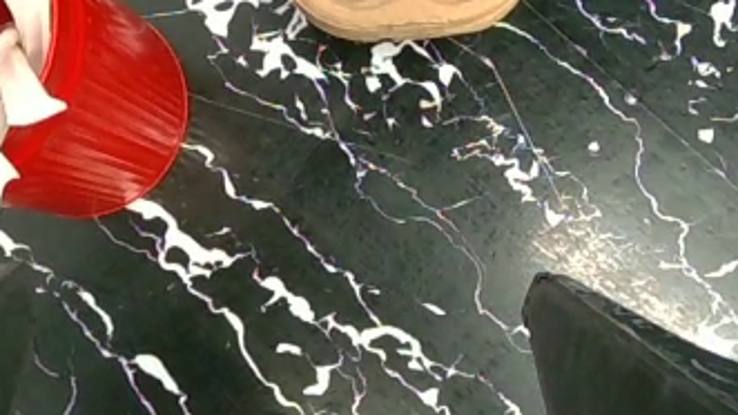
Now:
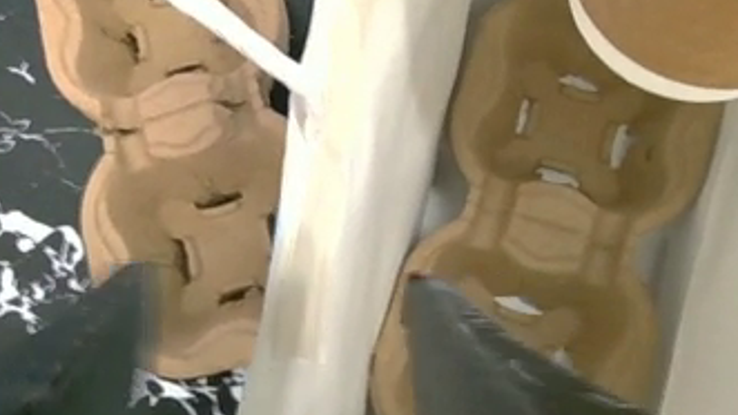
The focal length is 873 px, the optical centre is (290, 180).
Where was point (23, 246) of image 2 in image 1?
out of view
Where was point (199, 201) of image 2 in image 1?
out of view
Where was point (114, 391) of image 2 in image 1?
on the gripper
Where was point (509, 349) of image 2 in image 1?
on the gripper
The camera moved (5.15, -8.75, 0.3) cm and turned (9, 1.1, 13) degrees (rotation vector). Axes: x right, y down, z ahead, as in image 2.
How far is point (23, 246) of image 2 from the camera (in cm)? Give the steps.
In image 1: out of view, so can't triangulate
Depth ≈ 44.4 cm
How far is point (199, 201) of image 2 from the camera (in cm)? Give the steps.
In image 1: out of view, so can't triangulate
Depth ≈ 40.5 cm
